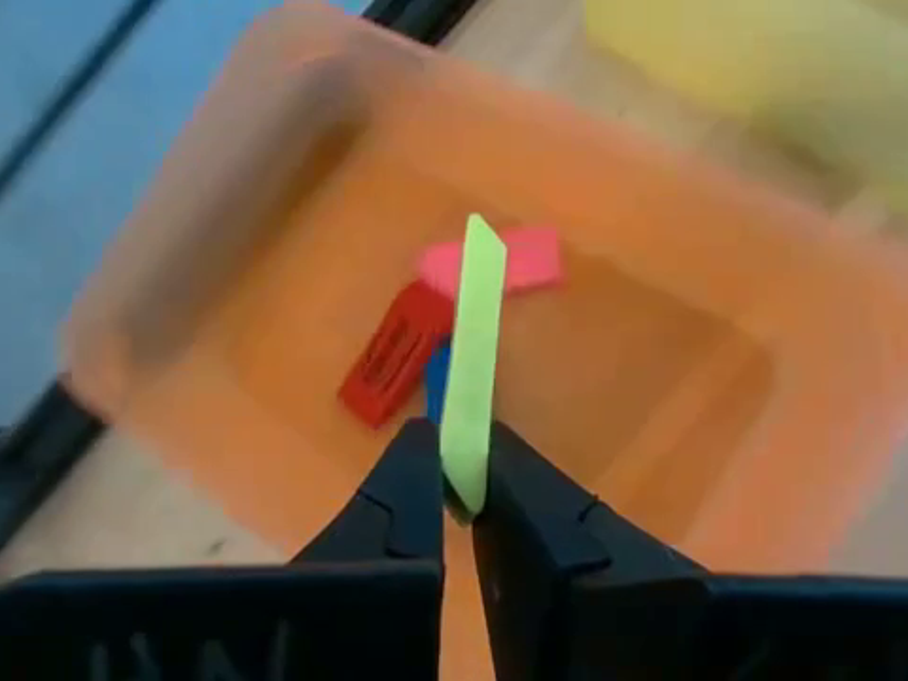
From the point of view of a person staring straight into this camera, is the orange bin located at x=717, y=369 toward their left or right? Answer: left
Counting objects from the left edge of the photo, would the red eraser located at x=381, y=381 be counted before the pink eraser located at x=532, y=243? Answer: yes
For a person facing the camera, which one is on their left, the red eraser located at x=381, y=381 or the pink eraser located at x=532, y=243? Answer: the pink eraser
